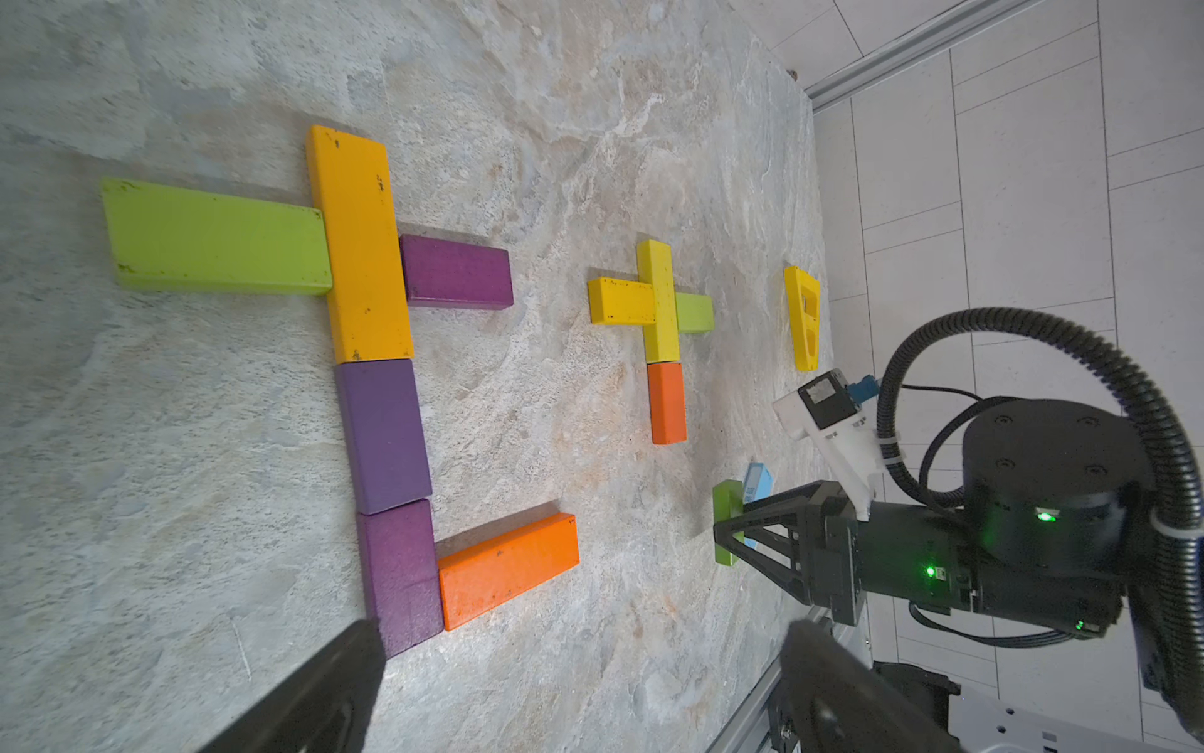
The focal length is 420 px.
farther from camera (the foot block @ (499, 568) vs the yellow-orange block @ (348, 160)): the foot block
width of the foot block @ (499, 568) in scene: 3.2 cm
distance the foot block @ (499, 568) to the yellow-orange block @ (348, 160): 18.7 cm
